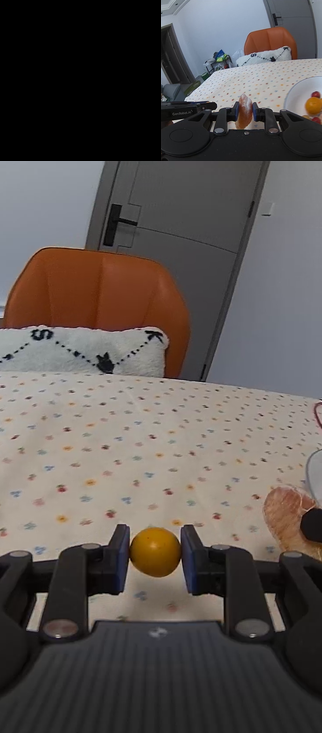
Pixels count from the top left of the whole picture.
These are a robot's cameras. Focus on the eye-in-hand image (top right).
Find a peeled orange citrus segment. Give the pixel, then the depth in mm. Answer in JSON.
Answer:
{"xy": [244, 111], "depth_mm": 121}

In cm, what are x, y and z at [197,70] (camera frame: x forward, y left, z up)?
(267.1, 140.3, 31.2)

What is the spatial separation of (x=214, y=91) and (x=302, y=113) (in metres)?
0.32

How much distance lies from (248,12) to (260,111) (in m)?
1.83

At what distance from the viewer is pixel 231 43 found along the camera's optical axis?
1865 millimetres

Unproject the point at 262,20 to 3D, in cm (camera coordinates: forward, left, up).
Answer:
(139.9, -36.9, 110.2)

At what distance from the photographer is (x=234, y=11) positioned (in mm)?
1438

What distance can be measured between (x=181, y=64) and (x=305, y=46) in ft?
10.71

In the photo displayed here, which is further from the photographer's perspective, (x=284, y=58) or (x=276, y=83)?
(x=284, y=58)

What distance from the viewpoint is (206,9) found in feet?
5.03

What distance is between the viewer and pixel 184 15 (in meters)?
1.71

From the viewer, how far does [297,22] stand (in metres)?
1.17

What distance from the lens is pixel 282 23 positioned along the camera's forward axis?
129.1cm

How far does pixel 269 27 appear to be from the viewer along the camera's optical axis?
4.723ft

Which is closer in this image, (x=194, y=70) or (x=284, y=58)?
(x=284, y=58)

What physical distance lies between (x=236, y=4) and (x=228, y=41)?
2.709ft

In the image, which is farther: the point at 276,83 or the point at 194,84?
the point at 194,84

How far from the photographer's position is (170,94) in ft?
4.10
